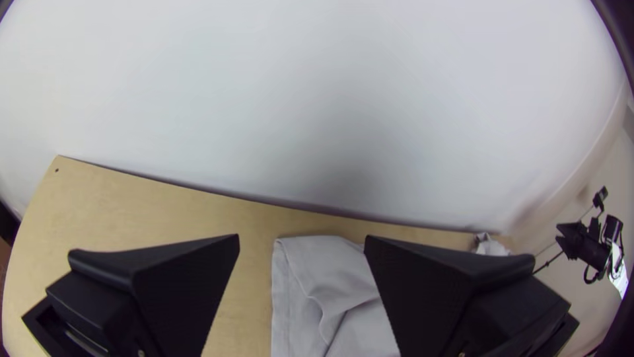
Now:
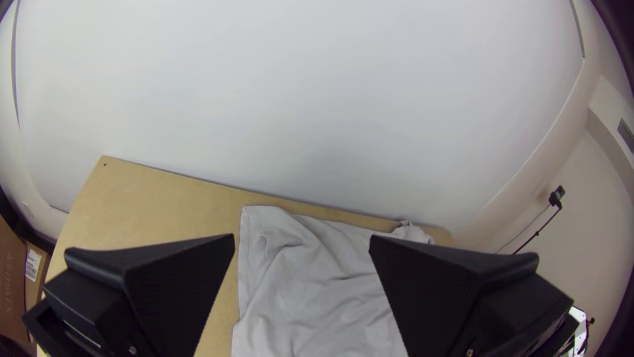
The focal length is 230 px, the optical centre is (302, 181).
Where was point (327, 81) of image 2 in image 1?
[441, 10]
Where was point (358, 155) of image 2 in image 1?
[458, 148]
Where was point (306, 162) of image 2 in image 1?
[384, 157]
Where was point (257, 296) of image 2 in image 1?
out of view
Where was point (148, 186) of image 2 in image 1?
[109, 207]
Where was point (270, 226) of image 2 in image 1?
[323, 272]
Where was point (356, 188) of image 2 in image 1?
[441, 195]
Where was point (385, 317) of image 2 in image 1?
out of view
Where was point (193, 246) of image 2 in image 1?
on the gripper
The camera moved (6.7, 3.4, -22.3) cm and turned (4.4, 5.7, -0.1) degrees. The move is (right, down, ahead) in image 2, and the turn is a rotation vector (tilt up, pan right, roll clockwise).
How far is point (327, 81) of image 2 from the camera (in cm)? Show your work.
Match in image 1: (441, 10)
Lens distortion: too large to triangulate
Depth ≈ 37.9 cm
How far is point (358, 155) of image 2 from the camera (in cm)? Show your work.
Match in image 1: (458, 148)
Lens distortion: too large to triangulate
Depth ≈ 51.7 cm
